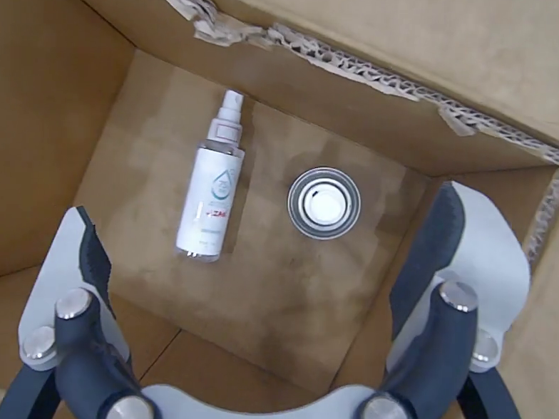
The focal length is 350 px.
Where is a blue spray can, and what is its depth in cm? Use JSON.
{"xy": [323, 205], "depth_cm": 28.5}
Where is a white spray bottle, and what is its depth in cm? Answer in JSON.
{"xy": [212, 183], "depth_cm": 27.7}
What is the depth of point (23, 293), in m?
0.267
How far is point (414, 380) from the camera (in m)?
0.063
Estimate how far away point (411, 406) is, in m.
0.060
